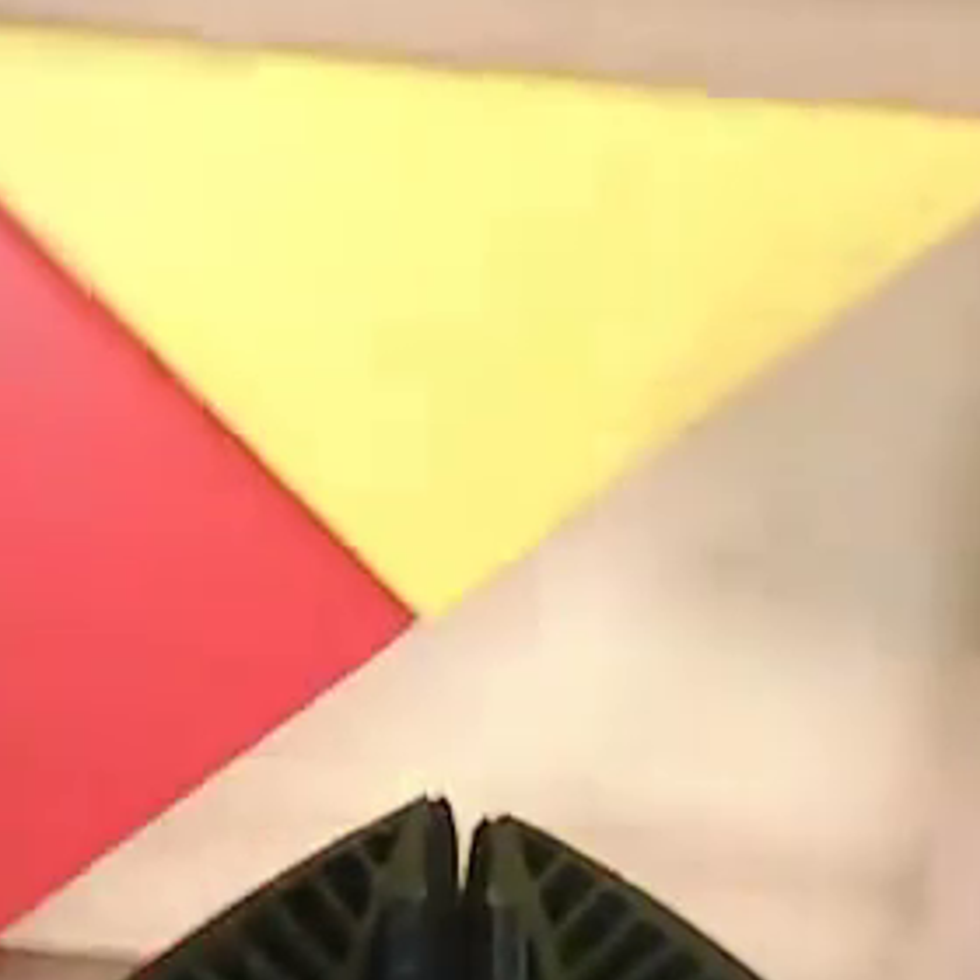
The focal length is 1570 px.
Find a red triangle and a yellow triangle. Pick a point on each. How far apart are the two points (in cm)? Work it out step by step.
Red triangle: pixel (113, 603), depth: about 15.6 cm
Yellow triangle: pixel (456, 288), depth: about 14.0 cm
Offset across the image: about 4.5 cm
Depth offset = 15.6 - 14.0 = 1.6 cm
Straight-line distance = sqrt(offset across the image^2 + depth offset^2) = sqrt(4.5^2 + 1.6^2) = 4.8 cm
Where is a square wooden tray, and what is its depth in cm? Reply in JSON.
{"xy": [792, 673], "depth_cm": 16.1}
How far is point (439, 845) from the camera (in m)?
0.121
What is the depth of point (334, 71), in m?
0.132
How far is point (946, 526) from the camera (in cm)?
15.3
